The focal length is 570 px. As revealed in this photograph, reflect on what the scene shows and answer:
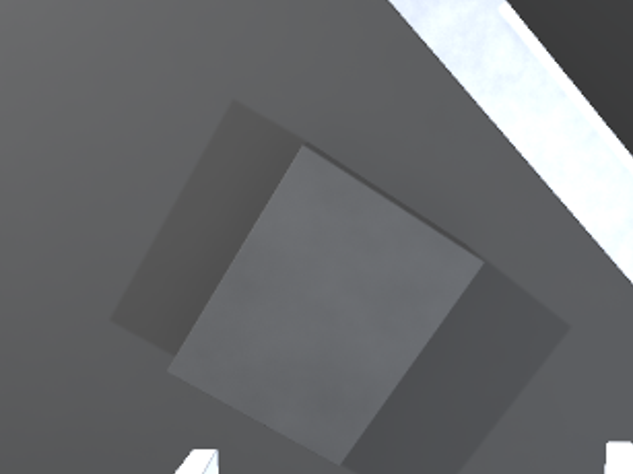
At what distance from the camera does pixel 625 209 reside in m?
1.23

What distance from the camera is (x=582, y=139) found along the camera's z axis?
120.3 cm

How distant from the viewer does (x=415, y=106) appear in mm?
444

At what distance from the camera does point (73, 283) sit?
0.48 meters

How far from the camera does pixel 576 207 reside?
1.23 m

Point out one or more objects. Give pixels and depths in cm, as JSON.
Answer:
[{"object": "box", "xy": [324, 306], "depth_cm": 41.2}]

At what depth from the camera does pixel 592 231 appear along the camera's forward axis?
4.061 feet

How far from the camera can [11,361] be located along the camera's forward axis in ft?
1.63

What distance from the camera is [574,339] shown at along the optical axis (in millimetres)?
473
